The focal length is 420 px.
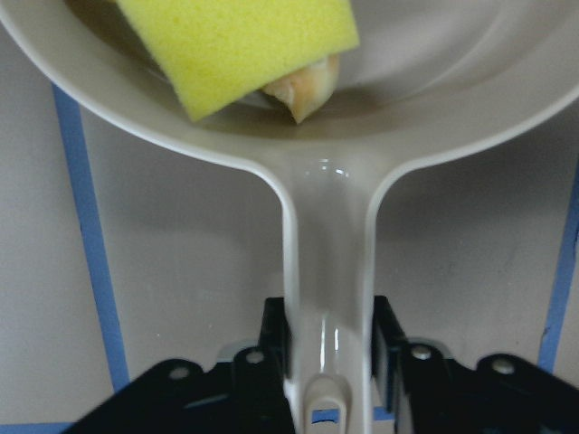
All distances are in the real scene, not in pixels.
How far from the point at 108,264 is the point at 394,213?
0.469 feet

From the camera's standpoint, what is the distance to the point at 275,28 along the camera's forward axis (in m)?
0.135

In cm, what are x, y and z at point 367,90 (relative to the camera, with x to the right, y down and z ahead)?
(3.1, -5.5, 18.5)

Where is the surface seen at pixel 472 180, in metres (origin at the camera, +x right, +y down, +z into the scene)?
(0.085, -0.017, 0.204)

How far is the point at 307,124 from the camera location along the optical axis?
17.4 centimetres

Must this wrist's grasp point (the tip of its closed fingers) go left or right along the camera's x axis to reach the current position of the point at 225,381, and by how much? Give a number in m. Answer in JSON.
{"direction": "left", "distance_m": 0.029}

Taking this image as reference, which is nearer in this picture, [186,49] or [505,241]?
[186,49]

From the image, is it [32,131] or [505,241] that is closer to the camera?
[32,131]

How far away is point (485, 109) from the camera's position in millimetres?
152

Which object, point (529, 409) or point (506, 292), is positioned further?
point (506, 292)

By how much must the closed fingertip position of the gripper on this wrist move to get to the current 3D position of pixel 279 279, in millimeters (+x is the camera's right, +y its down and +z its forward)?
(-21, -6, 58)

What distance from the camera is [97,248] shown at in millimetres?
205

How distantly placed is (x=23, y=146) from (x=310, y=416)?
16.7 centimetres

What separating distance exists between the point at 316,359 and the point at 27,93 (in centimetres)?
16.3

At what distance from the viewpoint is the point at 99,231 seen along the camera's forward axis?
202 mm

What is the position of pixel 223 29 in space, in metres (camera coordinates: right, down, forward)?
(-0.023, -0.059, 0.134)

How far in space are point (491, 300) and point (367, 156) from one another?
13.3 centimetres

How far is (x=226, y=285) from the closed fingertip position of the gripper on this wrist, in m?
0.073

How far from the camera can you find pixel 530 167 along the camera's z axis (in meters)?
0.203

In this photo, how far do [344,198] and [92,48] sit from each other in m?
0.101

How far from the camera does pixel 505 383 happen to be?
9.8cm

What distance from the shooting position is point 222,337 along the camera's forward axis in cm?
22.5

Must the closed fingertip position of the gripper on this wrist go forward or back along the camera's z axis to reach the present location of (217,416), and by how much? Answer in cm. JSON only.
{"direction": "back", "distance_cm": 5.8}

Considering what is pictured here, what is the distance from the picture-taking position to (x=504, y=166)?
0.664 ft

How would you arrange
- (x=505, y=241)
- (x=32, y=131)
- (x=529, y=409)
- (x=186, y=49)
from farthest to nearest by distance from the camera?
(x=505, y=241) → (x=32, y=131) → (x=186, y=49) → (x=529, y=409)

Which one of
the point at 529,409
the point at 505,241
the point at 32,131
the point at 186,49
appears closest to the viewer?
the point at 529,409

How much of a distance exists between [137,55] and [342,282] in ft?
0.380
